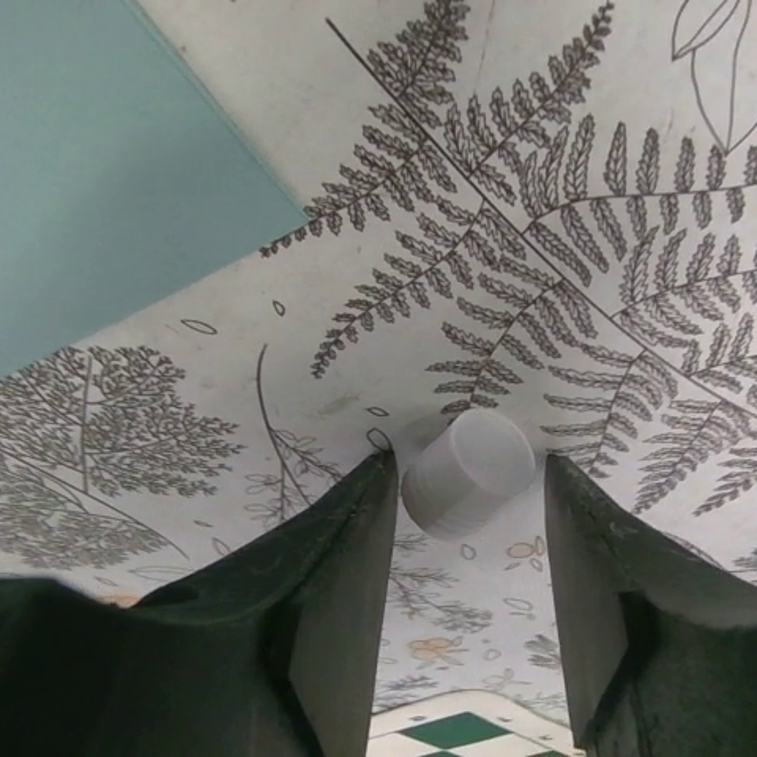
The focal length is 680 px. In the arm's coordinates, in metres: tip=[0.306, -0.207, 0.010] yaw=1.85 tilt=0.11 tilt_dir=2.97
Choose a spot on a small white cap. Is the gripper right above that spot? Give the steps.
Small white cap: at (473, 469)
Spot straight below the gripper: (469, 471)
Gap right in the image: about 0.001 m
Gap up in the image: about 0.008 m
Image right, in the arm's axes = (cos(yaw), sin(yaw)) = (cos(1.85), sin(1.85)) = (-0.276, 0.961)
Image up, in the arm's axes = (-sin(yaw), cos(yaw)) = (-0.961, -0.276)
Move = gap right * image right + gap up * image up = 0.001 * (-0.276, 0.961) + 0.008 * (-0.961, -0.276) = (-0.008, -0.001) m
Goal = tip + move = (0.306, -0.207) + (-0.008, -0.001) = (0.298, -0.208) m
Length of the move = sqrt((-0.008)^2 + (-0.001)^2) = 0.008 m
Lined up (within 0.02 m)? 0.008 < 0.02, so yes
